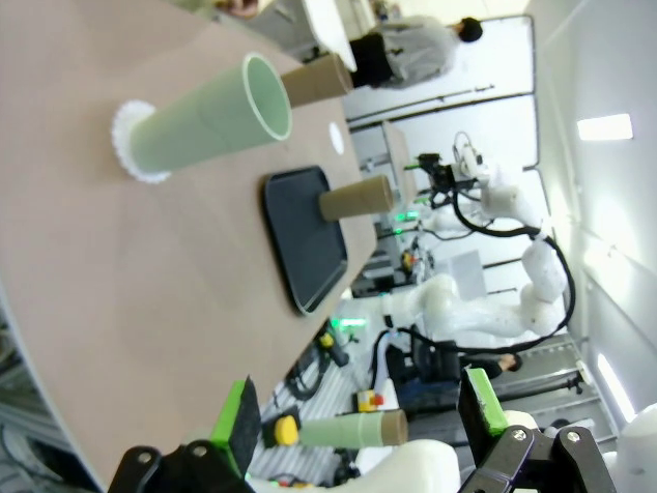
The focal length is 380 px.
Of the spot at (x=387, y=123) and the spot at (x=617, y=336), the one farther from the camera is the spot at (x=617, y=336).
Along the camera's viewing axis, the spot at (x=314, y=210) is 0.82 metres out.
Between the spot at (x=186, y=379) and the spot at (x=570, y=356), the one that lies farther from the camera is the spot at (x=570, y=356).
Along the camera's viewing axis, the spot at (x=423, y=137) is 3.94 metres out.
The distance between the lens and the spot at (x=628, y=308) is 2.73 metres.
